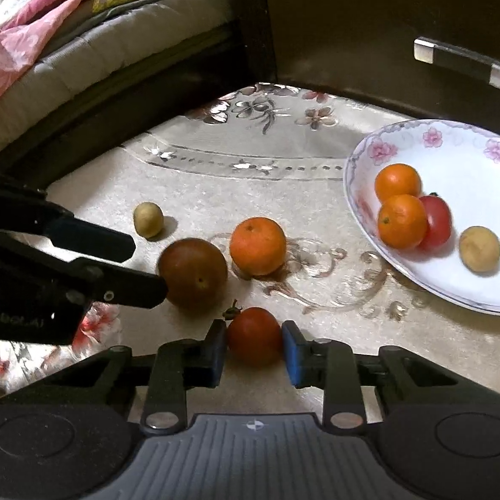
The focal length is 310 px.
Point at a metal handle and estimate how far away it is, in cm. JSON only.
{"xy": [463, 61], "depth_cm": 18.2}
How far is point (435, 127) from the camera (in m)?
0.220
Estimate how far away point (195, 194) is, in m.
0.254
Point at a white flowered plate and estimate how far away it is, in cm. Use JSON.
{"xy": [488, 190], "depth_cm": 19.4}
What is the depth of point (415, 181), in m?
0.183
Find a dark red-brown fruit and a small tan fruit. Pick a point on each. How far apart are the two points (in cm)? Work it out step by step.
Dark red-brown fruit: at (194, 277), depth ≈ 16.7 cm
Small tan fruit: at (148, 219), depth ≈ 21.7 cm
Gap in the image plane ≈ 5.8 cm
Depth gap = 21.7 - 16.7 = 5.0 cm
Straight-line distance = sqrt(gap in the image plane^2 + depth gap^2) = sqrt(5.8^2 + 5.0^2) = 7.7 cm
